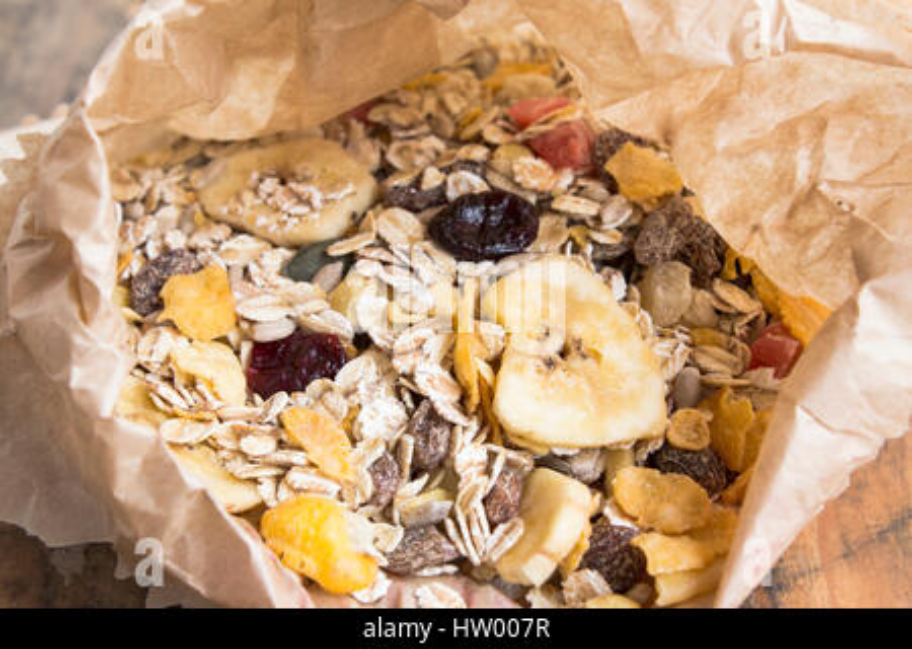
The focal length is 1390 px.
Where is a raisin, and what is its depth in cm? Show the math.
Pixel: (485, 226)
Opposite edges: (428, 232), (538, 220)
Size in pixels = sqrt((538 - 428)^2 + (232 - 220)^2) = 111 px
Actual size: about 1.9 cm
Depth = focal length * actual size / size in pixels = 1390 * 1.9 / 111 = 23.8 cm
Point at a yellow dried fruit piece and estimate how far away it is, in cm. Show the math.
Pixel: (317, 544)
Opposite edges: (274, 508), (369, 585)
Size in pixels = sqrt((369 - 274)^2 + (585 - 508)^2) = 122 px
Actual size: about 1.8 cm
Depth = focal length * actual size / size in pixels = 1390 * 1.8 / 122 = 20.5 cm
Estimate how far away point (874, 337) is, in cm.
19.5
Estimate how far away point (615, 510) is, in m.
0.215
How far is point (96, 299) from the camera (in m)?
0.196
